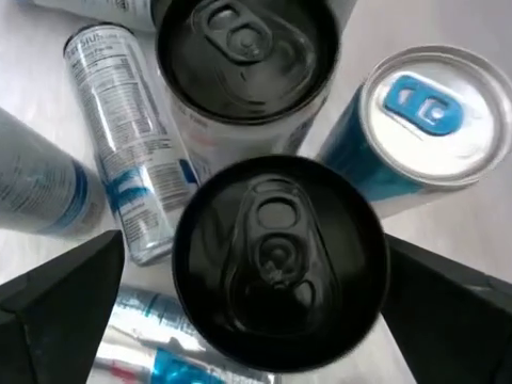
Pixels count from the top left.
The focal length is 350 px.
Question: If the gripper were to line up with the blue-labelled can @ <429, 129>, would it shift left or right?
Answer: Right for the blue-labelled can @ <429, 129>.

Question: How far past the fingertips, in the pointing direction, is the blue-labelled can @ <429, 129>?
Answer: Something like 0.018 m.

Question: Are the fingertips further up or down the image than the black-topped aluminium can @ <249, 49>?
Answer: In the image, the fingertips appear further down.

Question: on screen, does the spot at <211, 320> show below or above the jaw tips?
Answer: The spot at <211, 320> appears below the jaw tips in the 2D image.

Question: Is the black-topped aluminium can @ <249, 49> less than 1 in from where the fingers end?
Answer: Nope

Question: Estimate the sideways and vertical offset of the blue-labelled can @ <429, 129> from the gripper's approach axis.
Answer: Go 0.061 m right and 0.034 m up.

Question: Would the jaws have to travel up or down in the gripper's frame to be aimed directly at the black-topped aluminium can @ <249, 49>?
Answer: You'd move up.

